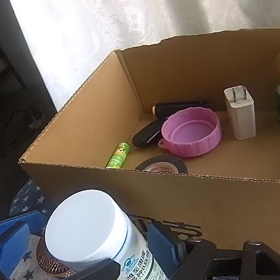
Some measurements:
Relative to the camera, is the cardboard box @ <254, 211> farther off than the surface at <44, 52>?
no

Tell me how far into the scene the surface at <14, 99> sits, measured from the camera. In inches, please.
That's 83.3in.

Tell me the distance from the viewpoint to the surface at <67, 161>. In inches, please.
I'd estimate 10.9in.

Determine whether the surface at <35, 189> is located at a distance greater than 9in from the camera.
yes

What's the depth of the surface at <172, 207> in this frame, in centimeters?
18.0cm.

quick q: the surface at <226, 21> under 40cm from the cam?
no

